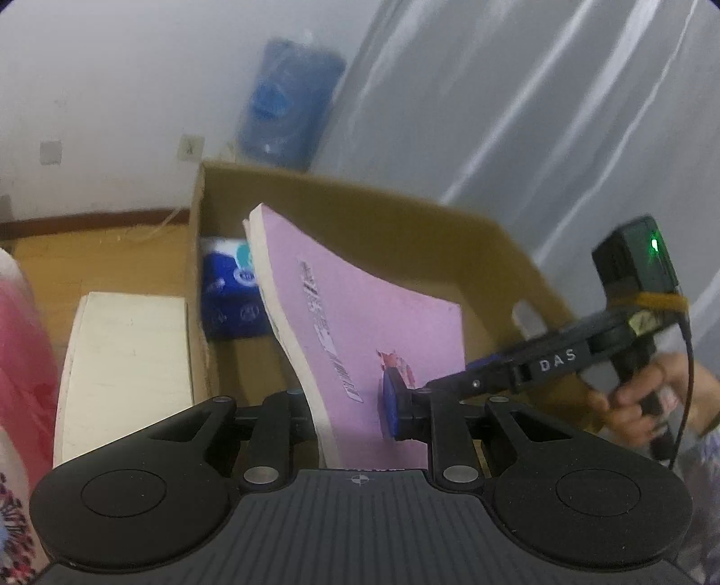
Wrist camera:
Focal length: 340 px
Of pixel (277, 471) and the white block seen at (126, 360), which is a longer way from the camera?
white block seen at (126, 360)
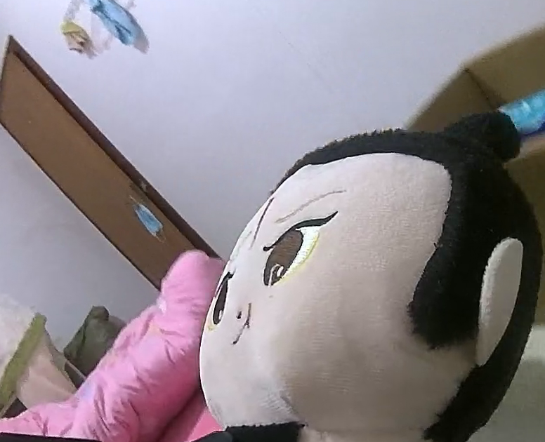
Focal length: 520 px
Of pixel (350, 263) and pixel (215, 238), which is a longer way from the camera?
pixel (215, 238)
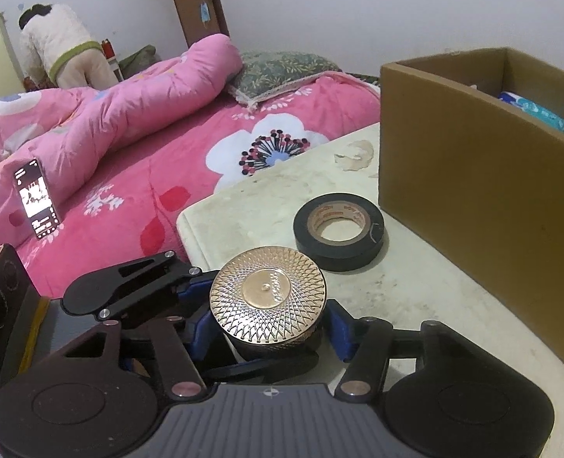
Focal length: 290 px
Of the open cardboard box seen at (468, 188) and the gold patterned lid seen at (268, 296), which is a longer way from the camera?
open cardboard box
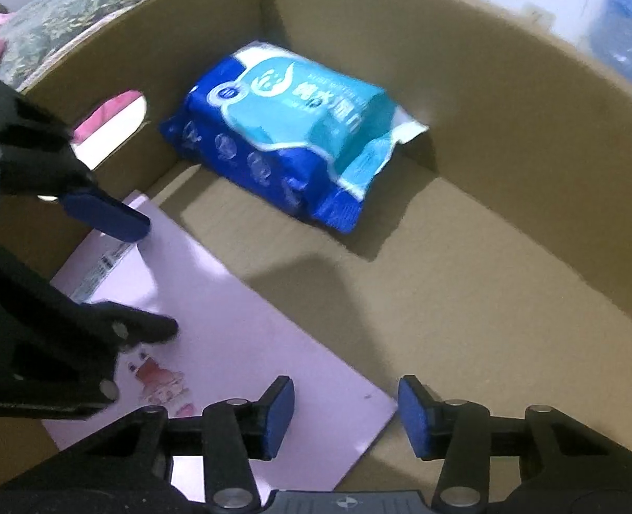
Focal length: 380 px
Of pixel (61, 79) and pixel (100, 272), which is a longer way from the camera?
pixel (100, 272)
